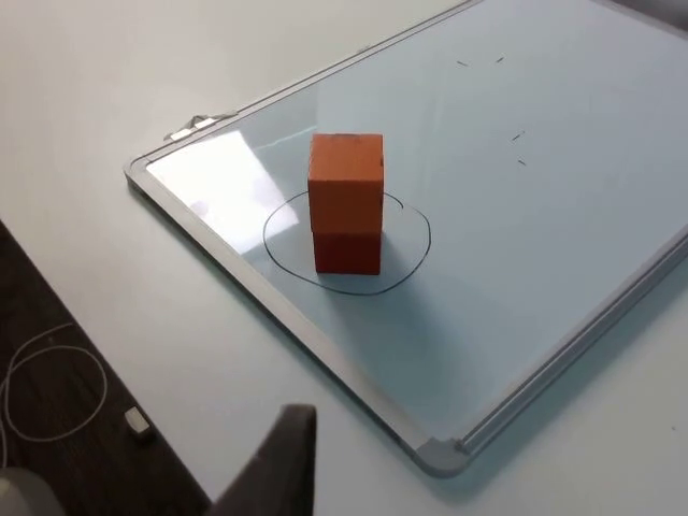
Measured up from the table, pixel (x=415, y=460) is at 0.00m.
